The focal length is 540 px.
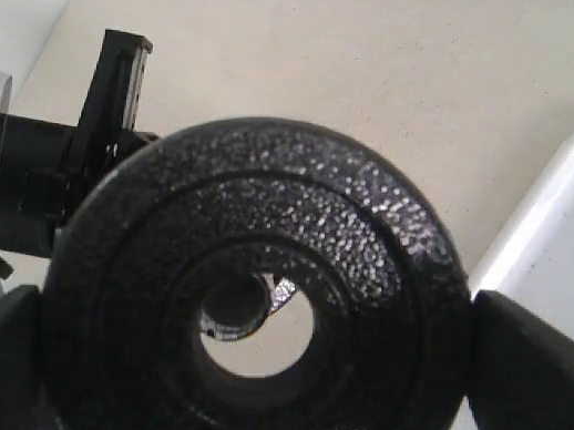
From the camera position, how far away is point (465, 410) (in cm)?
29.9

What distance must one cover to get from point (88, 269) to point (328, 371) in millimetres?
52

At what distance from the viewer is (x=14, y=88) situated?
2.634 feet

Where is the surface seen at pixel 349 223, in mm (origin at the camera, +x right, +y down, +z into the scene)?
(13, 2, 111)

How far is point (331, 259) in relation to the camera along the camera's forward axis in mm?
111

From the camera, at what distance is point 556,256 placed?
29.4cm

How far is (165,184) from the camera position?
0.352 ft

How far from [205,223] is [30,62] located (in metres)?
0.819

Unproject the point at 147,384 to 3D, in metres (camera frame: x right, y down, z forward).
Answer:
(-0.028, 0.033, 0.110)

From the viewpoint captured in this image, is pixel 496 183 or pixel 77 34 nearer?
pixel 496 183

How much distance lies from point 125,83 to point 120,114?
1.4cm

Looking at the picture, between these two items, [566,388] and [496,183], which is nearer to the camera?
[566,388]

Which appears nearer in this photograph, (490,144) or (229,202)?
(229,202)

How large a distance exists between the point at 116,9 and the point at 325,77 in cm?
41.7

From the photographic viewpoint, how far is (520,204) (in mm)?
306

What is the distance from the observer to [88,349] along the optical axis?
0.356ft

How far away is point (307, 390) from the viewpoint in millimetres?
114
